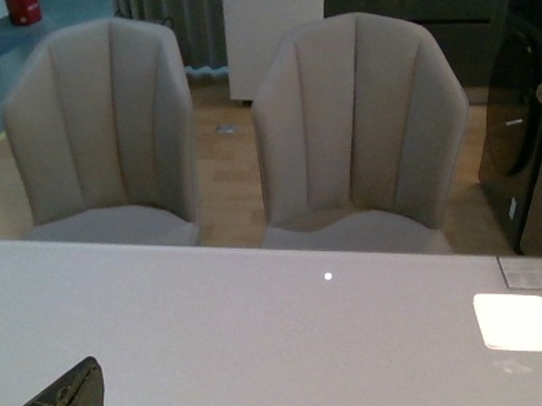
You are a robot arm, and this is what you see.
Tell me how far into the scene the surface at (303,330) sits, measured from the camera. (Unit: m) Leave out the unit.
0.642
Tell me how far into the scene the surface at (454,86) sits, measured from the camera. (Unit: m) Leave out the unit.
1.097
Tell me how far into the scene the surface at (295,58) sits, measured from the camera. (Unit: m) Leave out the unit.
1.144
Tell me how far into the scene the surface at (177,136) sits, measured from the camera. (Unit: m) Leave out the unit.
1.195
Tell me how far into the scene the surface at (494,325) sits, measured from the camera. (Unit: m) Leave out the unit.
0.635
